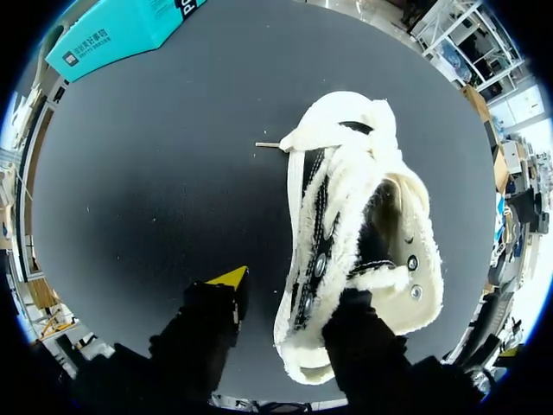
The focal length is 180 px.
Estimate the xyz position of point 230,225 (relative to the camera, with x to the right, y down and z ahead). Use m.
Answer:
(-0.040, 0.019, 0.150)

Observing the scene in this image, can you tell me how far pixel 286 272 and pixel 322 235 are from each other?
3.30 inches

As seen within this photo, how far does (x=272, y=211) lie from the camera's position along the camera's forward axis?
154 millimetres

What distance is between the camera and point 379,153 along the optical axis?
8.1 cm

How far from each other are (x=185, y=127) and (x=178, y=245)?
0.370 feet

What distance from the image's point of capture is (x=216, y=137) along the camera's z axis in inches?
6.05

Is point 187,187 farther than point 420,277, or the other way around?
point 187,187

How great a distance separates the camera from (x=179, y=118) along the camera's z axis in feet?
0.50

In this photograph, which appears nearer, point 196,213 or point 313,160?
point 313,160

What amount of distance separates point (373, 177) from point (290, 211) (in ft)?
0.29

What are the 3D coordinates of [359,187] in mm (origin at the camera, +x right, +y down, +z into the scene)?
(35, -7, 74)

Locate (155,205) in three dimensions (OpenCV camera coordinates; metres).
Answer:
(-0.116, 0.003, 0.144)

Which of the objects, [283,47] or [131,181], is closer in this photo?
[131,181]

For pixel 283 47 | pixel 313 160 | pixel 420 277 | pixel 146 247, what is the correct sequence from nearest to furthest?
pixel 420 277 → pixel 313 160 → pixel 146 247 → pixel 283 47

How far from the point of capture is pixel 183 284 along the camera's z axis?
5.57 inches

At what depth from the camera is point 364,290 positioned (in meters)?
0.07

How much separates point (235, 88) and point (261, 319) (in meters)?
0.23

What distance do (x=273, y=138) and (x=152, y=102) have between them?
15.2 centimetres

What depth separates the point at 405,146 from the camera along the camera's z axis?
0.17 m

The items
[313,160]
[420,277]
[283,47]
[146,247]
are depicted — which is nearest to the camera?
[420,277]

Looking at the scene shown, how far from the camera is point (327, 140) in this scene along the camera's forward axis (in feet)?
0.33

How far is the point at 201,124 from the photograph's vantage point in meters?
0.15

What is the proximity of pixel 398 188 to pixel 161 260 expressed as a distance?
0.645 feet
